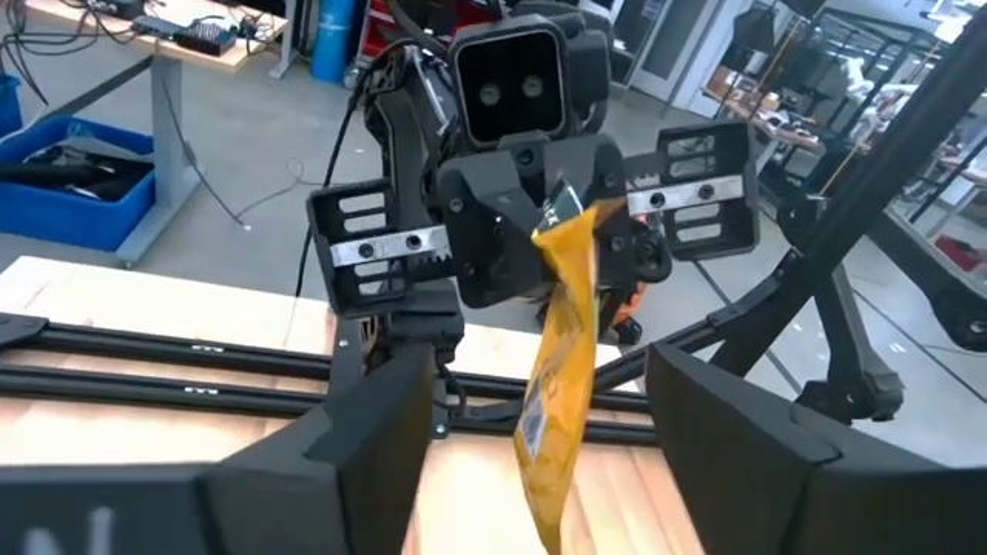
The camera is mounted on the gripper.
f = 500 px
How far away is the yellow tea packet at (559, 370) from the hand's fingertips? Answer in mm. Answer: Approximately 11 mm.
